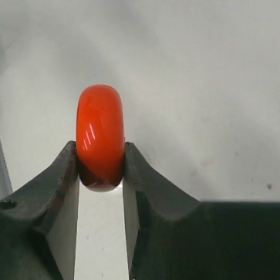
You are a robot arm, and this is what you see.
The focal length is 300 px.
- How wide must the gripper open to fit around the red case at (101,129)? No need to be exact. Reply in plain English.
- Approximately 20 mm.
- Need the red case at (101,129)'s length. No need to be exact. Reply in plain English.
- Around 47 mm long.
